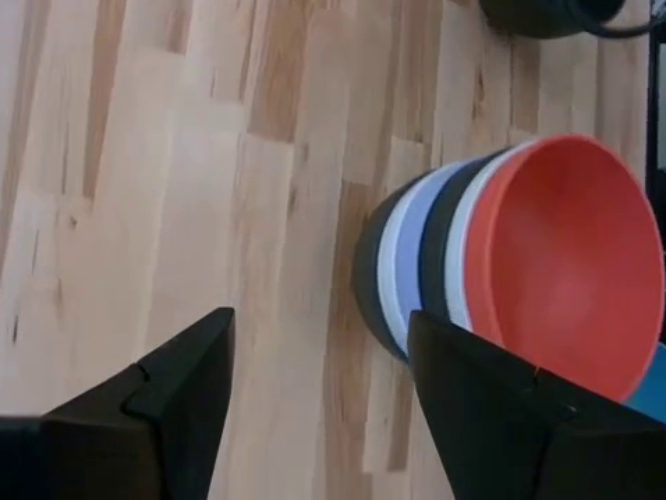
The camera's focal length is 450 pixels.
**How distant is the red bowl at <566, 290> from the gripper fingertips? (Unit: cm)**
around 26.2 cm

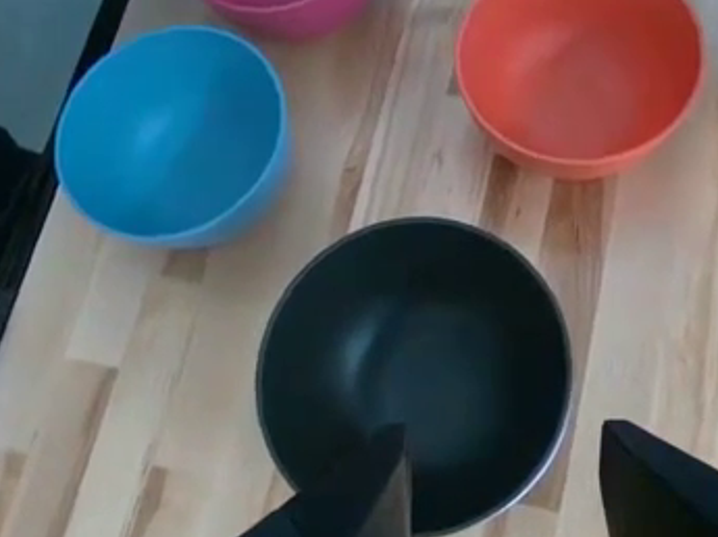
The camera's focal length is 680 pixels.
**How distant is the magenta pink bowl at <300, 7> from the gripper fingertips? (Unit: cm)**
around 41.0 cm

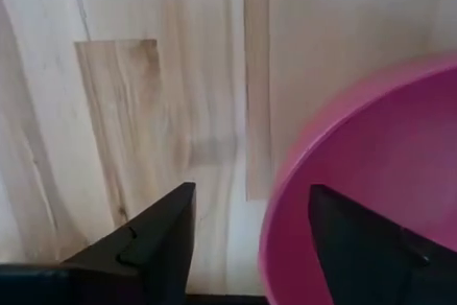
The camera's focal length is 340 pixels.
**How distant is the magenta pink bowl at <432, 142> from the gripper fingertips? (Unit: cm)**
around 10.9 cm

